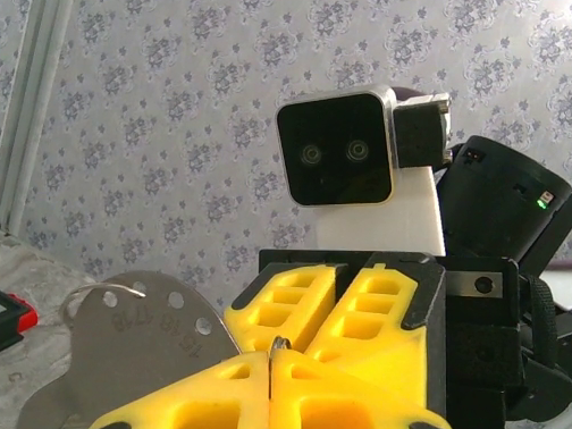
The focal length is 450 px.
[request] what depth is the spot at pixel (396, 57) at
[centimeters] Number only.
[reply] 63.0
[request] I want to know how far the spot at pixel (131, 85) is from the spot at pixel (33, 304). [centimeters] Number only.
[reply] 36.1
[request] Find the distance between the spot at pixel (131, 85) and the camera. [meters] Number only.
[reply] 0.697
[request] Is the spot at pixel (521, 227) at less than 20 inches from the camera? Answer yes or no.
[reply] yes
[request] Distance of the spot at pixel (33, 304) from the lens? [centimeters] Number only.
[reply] 56.5
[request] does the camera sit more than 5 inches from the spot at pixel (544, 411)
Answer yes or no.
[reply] yes
